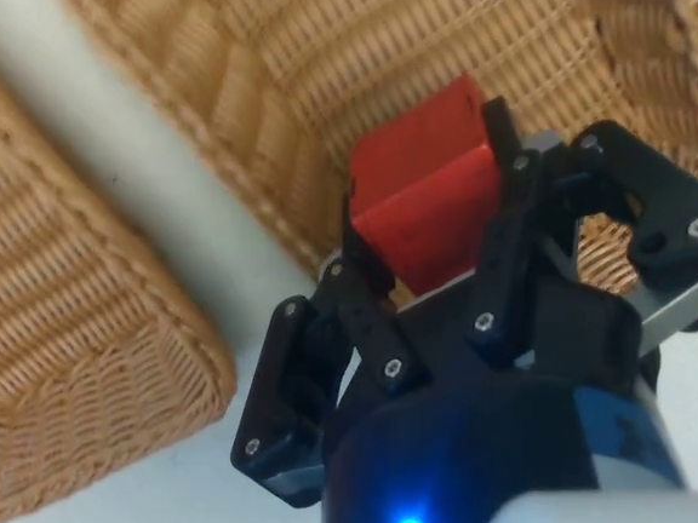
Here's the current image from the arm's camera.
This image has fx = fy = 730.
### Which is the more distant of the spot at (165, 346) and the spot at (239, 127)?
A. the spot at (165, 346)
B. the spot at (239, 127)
A.

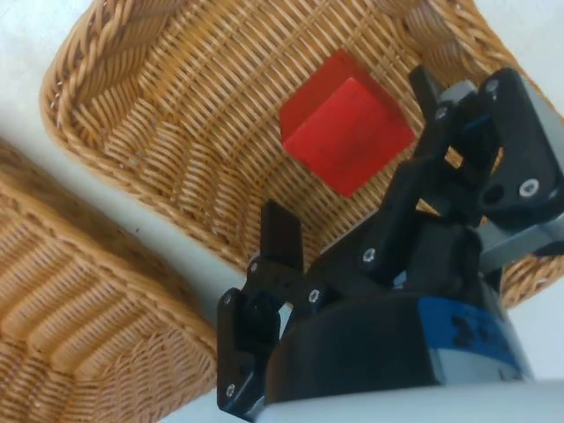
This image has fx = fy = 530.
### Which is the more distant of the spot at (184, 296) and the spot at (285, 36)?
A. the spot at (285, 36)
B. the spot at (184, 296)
B.

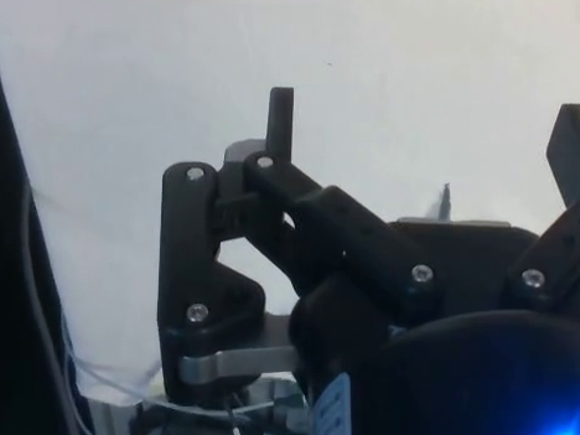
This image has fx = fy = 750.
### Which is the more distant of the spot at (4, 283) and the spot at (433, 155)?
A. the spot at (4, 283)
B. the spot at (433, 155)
A.

